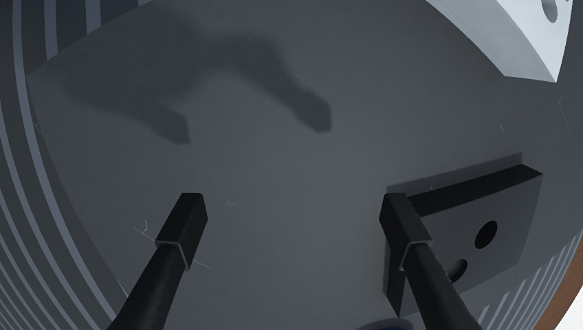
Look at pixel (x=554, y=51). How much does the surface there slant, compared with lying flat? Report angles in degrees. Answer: 0 deg
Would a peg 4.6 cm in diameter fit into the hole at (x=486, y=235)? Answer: no
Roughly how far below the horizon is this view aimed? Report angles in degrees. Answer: 70 deg
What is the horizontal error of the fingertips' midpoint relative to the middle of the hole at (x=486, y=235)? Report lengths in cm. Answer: 15.4 cm
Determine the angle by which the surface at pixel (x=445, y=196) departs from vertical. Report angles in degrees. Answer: 0 deg
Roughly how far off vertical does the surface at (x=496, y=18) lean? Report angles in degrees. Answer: 0 deg
